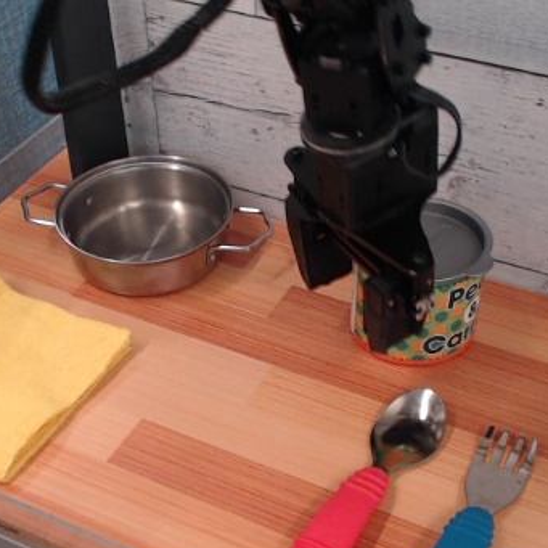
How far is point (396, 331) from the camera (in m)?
0.45
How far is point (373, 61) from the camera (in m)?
0.36
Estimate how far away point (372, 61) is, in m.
0.36
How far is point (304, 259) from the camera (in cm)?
47.0
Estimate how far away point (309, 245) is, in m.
0.47
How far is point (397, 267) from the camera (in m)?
0.41
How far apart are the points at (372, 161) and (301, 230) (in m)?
0.07
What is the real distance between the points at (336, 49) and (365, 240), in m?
0.08
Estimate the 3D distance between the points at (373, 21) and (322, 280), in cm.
14.6
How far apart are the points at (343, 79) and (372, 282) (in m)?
0.09
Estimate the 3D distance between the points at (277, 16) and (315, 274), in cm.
15.0
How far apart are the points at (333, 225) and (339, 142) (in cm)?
4.8
